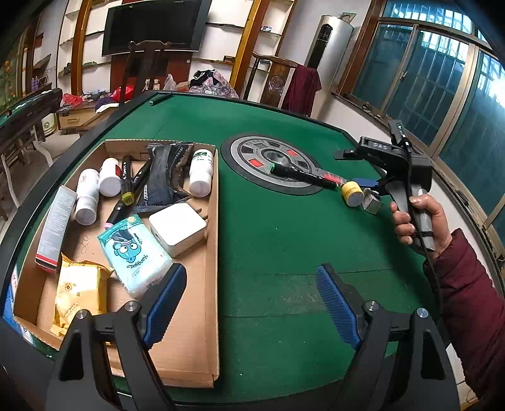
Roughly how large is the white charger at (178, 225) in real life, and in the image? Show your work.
Actual span ≈ 4.9 cm
Opposite edges: (167, 207), (191, 247)
Apparent span = √((191 - 167)² + (247 - 207)²) = 47 px
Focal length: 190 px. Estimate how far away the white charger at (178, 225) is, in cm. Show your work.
Depth = focal length · actual span / apparent span = 190 · 4.9 / 47 = 19.8 cm
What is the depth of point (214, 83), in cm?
152.4
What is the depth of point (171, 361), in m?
0.115
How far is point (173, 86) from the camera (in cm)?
150.9
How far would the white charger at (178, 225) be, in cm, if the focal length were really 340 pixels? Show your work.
Depth = focal length · actual span / apparent span = 340 · 4.9 / 47 = 35.4 cm
